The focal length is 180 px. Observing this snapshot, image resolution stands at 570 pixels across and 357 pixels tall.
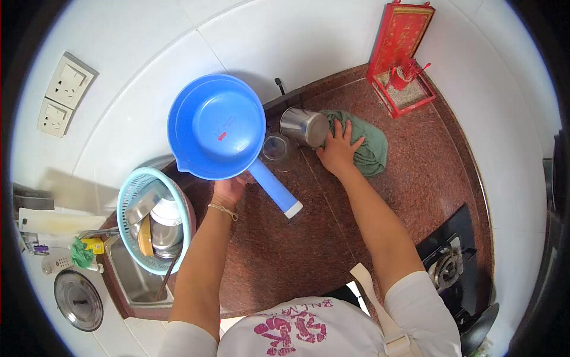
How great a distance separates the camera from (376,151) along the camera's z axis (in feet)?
1.529

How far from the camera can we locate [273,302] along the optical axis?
45.8 centimetres

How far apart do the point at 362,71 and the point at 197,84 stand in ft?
1.570

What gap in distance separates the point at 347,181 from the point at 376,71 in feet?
1.272

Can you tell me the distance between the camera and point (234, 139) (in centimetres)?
35.8

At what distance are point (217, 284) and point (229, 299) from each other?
0.267 metres

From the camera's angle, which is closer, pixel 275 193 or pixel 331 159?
pixel 275 193

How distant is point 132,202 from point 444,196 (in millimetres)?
973

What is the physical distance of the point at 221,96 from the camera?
32.6cm

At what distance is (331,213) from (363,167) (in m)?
0.154

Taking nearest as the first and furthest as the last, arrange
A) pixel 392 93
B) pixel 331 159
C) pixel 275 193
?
pixel 275 193
pixel 331 159
pixel 392 93

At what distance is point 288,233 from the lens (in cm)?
48.3

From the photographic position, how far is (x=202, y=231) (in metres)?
0.329

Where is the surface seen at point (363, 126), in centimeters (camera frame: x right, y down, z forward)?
(20.6, -13.9, 46.4)

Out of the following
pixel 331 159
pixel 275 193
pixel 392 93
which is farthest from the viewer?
pixel 392 93

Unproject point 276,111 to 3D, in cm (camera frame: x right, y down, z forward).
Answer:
(-3.4, -18.1, 48.3)

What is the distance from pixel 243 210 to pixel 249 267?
0.173 meters

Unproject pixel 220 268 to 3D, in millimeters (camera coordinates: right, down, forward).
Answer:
(-139, 186, 321)

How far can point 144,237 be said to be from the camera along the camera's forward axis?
0.338m

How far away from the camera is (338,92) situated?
0.516 meters

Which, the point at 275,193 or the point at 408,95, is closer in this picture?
the point at 275,193

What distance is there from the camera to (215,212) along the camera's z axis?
0.365 metres
